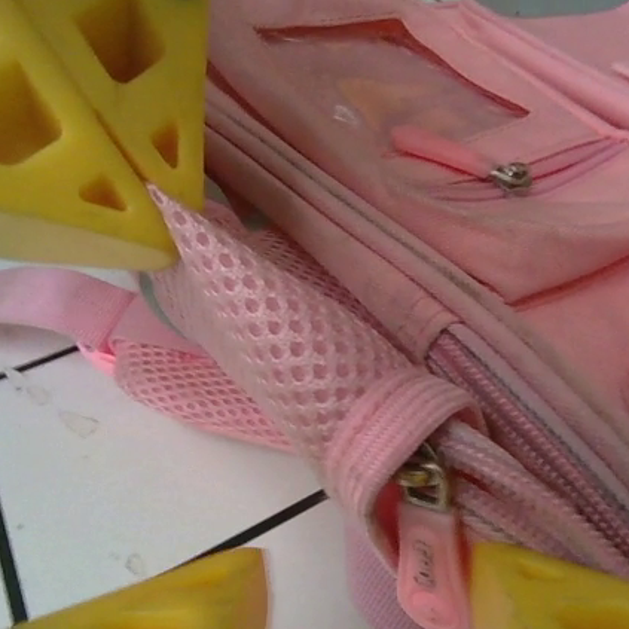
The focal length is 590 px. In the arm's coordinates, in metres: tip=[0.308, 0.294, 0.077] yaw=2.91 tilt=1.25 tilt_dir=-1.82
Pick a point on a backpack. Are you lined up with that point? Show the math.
Backpack: at (500, 271)
Going straight down, the gripper lands at: (366, 575)
Offset right in the image ≈ 0.033 m
Offset up in the image ≈ 0.070 m
Image right, in the arm's axes = (cos(yaw), sin(yaw)) = (cos(2.91), sin(2.91)) = (-0.973, 0.230)
Image up, in the arm's axes = (-sin(yaw), cos(yaw)) = (-0.230, -0.973)
Move = offset right * image right + offset up * image up = 0.033 * (-0.973, 0.230) + 0.070 * (-0.230, -0.973) = (-0.048, -0.061) m
New position = tip + move = (0.308, 0.294) + (-0.048, -0.061) = (0.260, 0.233) m
Length of the move = sqrt((-0.048)^2 + (-0.061)^2) = 0.078 m
Lined up (within 0.02 m)? 0.078 >= 0.02, so no
